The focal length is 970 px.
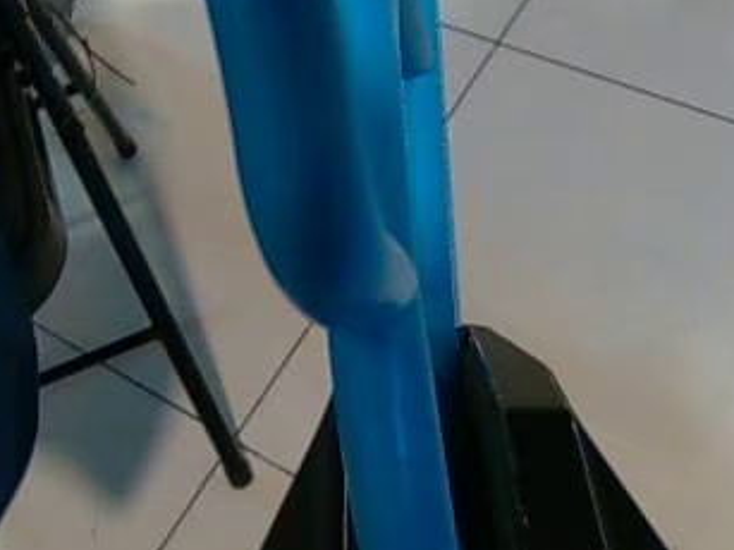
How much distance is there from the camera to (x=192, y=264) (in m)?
0.929

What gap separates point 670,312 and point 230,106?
0.854 m

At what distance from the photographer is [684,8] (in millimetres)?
1010

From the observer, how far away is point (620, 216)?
907 mm

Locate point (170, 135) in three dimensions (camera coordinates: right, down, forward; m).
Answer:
(-0.203, -0.146, 0.990)

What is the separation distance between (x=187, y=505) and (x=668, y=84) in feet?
2.004

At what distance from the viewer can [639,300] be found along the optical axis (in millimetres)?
871

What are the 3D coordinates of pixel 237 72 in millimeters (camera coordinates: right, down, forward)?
(-8, -12, 57)

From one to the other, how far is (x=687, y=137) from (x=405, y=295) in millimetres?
938

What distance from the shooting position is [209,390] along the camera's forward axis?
0.847m

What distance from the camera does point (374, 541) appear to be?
0.067m

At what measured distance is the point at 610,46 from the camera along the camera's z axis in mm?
995

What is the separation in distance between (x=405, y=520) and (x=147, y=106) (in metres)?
0.988

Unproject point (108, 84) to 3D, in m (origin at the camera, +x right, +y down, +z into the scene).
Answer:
(-0.282, -0.208, 1.038)

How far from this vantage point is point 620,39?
0.999 m

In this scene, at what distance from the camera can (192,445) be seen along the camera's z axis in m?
0.861

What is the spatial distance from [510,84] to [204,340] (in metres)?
0.399
